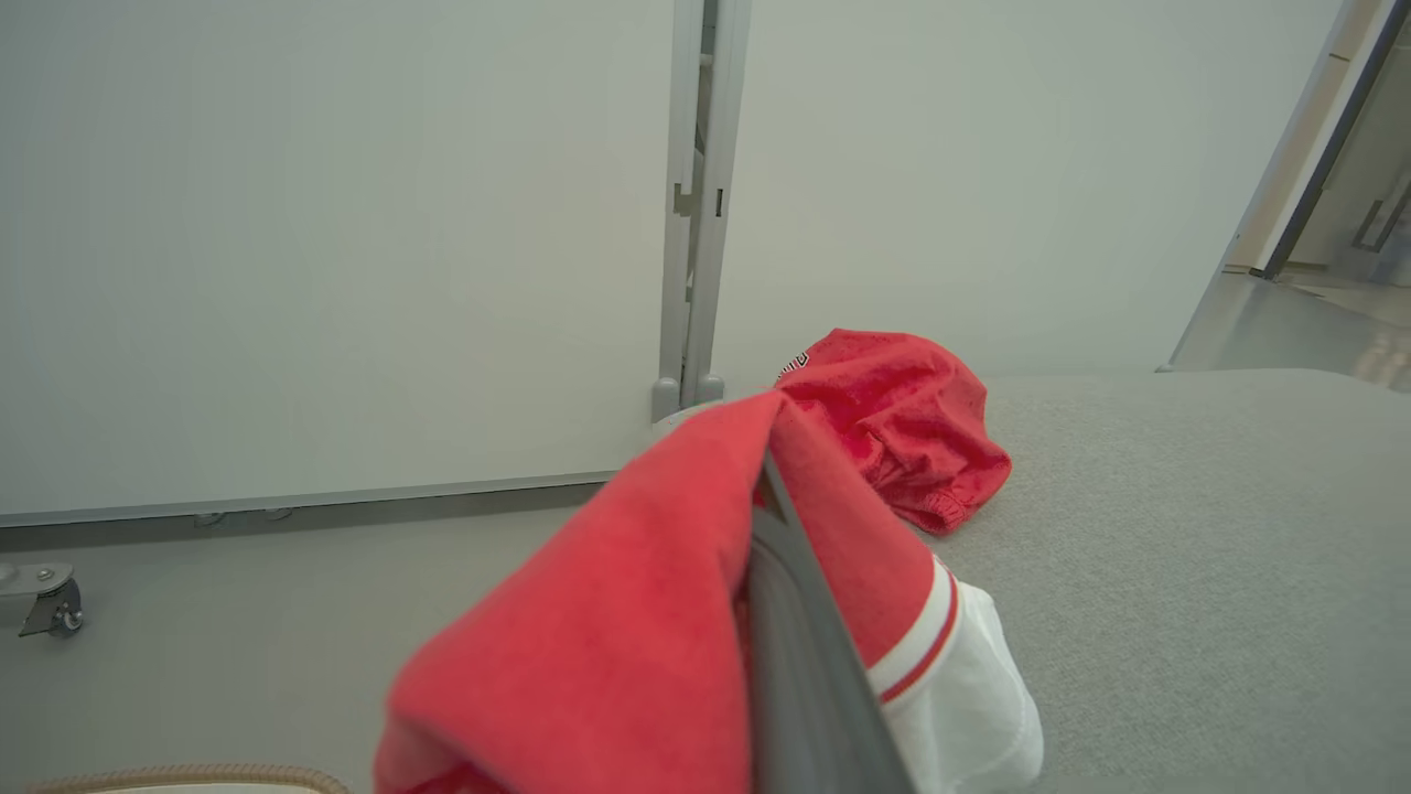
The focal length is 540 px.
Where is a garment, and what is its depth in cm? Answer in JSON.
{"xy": [884, 387], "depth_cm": 36.0}
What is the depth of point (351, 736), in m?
0.563
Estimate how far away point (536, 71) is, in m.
0.579
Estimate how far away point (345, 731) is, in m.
0.567
